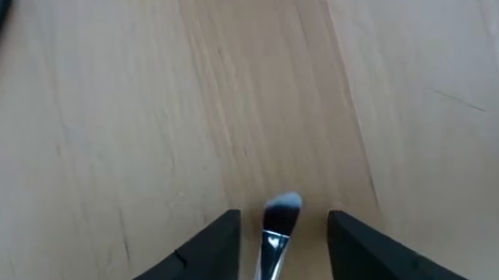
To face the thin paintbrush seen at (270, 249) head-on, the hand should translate 0.004 metres left and 0.007 metres down.
